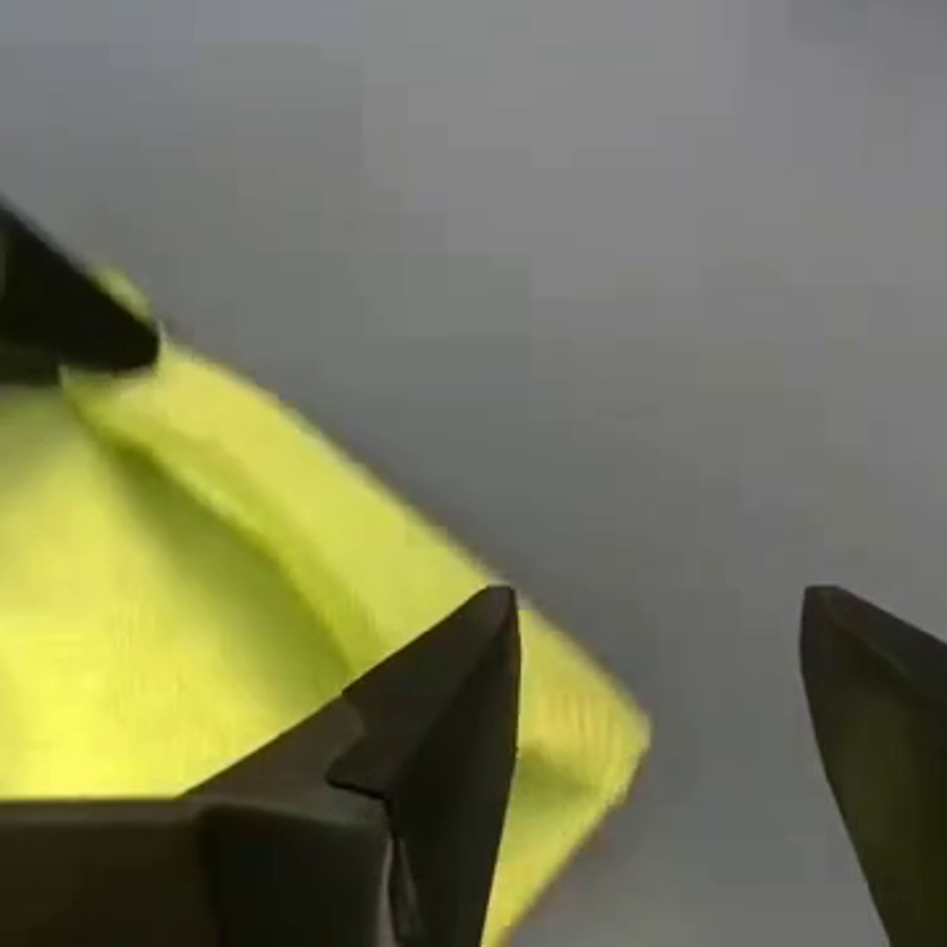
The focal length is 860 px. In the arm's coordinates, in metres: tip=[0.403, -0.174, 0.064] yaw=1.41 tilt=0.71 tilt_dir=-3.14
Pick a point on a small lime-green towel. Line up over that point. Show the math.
Small lime-green towel: at (127, 574)
Spot straight below the gripper: (676, 683)
Gap right in the image ≈ -0.109 m
Gap up in the image ≈ 0.022 m
Image right, in the arm's axes = (cos(yaw), sin(yaw)) = (cos(1.41), sin(1.41)) = (0.160, 0.987)
Image up, in the arm's axes = (-sin(yaw), cos(yaw)) = (-0.987, 0.160)
Move = gap right × image right + gap up × image up = -0.109 × (0.160, 0.987) + 0.022 × (-0.987, 0.160) = (-0.039, -0.104) m
Target = tip + move = (0.403, -0.174) + (-0.039, -0.104) = (0.364, -0.278) m
Distance to move = √((-0.039)² + (-0.104)²) = 0.111 m
Lined up already (within 0.02 m)? 0.111 ≥ 0.02, so no
